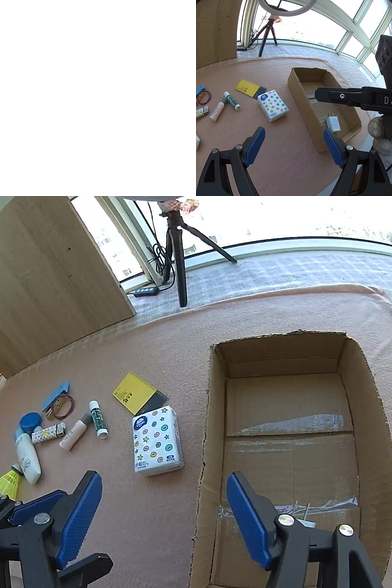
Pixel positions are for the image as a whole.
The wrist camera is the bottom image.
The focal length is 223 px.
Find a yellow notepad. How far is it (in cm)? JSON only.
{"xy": [135, 392], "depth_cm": 33.7}
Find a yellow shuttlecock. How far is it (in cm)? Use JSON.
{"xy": [8, 481], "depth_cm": 33.7}
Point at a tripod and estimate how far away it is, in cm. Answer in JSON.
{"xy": [178, 246], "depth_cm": 32.1}
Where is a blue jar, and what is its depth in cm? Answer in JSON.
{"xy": [31, 421], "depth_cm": 40.5}
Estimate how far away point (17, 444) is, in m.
0.38
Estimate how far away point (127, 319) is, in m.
0.45
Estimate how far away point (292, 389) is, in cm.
23.0
